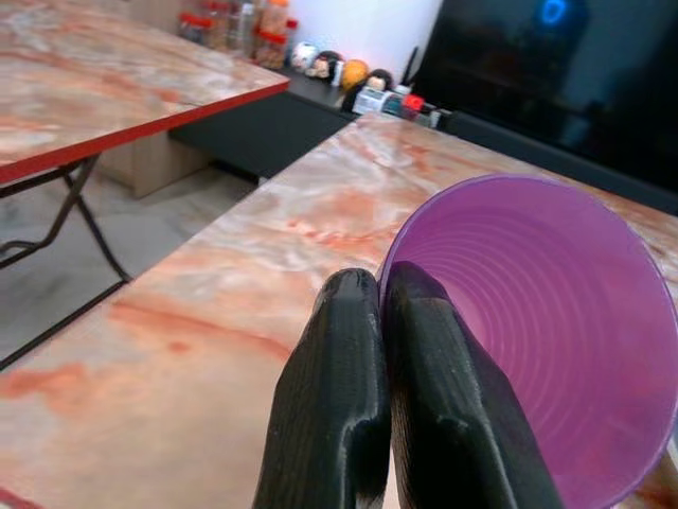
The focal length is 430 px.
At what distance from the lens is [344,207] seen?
0.479m

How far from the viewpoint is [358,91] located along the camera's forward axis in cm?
124.3

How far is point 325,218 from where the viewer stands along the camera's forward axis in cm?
44.3

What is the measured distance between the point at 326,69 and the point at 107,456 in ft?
4.595

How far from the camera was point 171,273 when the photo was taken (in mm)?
313

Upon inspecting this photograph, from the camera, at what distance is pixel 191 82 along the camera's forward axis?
2.365 ft

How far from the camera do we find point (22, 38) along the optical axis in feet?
2.124

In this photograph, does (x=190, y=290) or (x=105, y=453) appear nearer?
(x=105, y=453)

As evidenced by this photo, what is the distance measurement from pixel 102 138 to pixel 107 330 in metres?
0.305

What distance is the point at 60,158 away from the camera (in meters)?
0.432

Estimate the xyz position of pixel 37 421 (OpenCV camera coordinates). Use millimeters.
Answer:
(-144, 80, 201)

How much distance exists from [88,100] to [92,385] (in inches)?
17.52

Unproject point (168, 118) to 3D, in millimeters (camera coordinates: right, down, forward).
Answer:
(-231, -178, 569)

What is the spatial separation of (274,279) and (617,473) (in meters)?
0.277

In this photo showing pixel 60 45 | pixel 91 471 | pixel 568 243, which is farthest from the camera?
pixel 60 45

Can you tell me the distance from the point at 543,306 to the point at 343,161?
1.616ft

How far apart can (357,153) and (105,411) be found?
508mm

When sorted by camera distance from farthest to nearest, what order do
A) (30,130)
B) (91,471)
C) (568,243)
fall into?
1. (30,130)
2. (91,471)
3. (568,243)

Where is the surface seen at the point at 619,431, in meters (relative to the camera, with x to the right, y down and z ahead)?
(0.063, 0.041, 0.096)

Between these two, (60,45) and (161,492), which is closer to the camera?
(161,492)

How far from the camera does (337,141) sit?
0.665 m

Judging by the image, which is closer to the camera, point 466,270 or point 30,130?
point 466,270

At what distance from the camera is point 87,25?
0.829 meters
